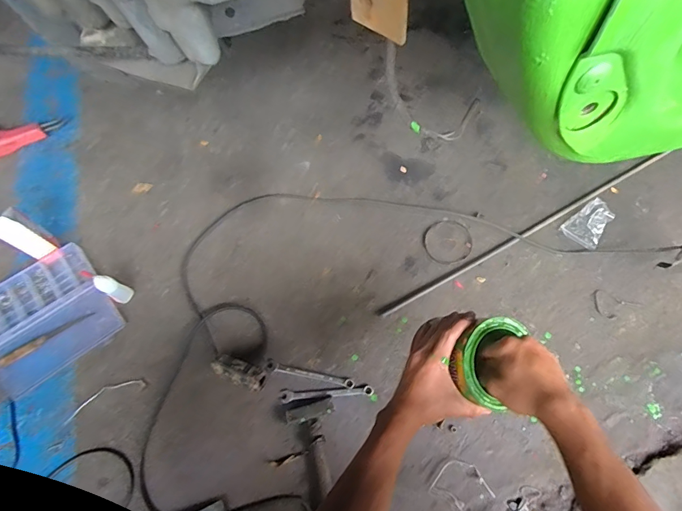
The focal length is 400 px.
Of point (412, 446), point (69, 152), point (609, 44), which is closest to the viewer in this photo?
point (609, 44)

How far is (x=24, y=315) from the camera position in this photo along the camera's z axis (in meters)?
0.832

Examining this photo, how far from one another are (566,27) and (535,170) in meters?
0.837

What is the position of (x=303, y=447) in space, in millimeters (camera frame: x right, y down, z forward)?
(-61, 323, 683)

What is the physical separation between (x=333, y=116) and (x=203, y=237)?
1.403 ft

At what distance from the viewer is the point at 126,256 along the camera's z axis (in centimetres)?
87.0

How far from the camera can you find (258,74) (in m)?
1.081

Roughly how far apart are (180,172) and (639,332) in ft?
3.331

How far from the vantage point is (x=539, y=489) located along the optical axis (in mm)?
625

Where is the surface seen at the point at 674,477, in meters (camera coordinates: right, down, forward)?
(0.530, 0.354, 0.599)

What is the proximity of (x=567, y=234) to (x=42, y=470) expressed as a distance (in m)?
1.050

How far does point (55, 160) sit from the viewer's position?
3.330ft

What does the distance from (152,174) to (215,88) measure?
0.288 m

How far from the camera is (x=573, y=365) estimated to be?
700 mm

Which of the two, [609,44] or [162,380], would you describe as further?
[162,380]

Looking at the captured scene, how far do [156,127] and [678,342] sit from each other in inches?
48.51

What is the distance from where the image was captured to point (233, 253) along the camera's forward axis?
85.2cm

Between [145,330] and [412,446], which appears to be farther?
[145,330]

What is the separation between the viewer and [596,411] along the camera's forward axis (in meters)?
0.664

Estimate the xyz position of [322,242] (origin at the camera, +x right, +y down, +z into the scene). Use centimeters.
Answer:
(-3.7, -2.8, 84.9)

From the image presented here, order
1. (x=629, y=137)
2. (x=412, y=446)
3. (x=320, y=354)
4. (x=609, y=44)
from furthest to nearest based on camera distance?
(x=320, y=354)
(x=412, y=446)
(x=629, y=137)
(x=609, y=44)

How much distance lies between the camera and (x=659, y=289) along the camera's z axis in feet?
2.441

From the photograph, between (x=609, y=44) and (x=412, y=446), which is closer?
(x=609, y=44)
